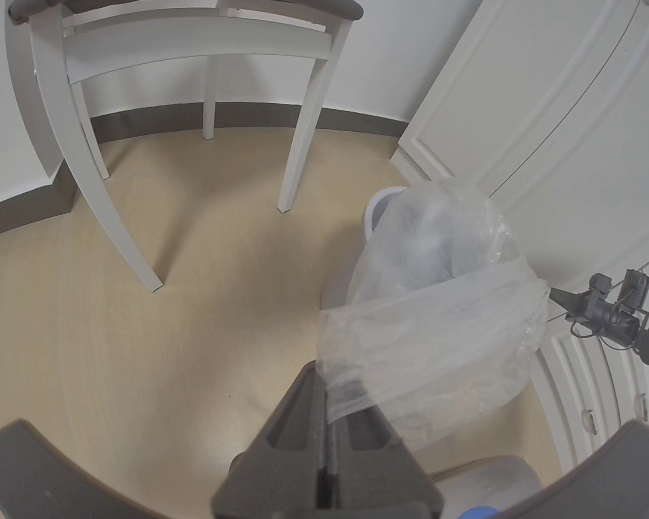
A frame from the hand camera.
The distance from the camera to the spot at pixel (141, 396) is 25 cm.
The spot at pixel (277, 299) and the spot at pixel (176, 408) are 26 cm apart.
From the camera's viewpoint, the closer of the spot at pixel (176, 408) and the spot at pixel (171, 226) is the spot at pixel (176, 408).
